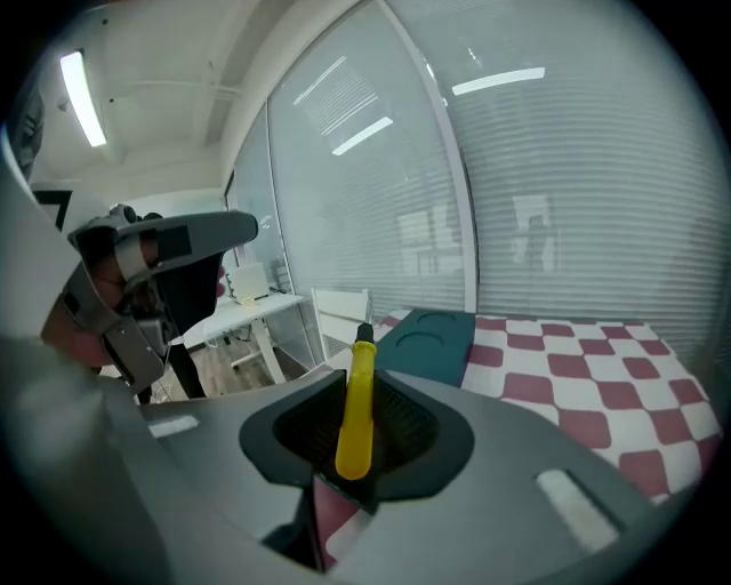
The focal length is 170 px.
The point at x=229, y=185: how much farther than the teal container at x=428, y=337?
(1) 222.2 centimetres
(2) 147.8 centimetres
2

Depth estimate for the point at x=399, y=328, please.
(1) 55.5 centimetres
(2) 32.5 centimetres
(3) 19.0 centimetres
2

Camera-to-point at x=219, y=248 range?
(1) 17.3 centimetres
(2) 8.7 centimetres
2

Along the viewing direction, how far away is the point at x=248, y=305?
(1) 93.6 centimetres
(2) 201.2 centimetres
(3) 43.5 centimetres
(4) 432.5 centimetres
1

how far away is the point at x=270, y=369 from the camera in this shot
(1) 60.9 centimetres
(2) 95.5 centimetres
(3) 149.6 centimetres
2

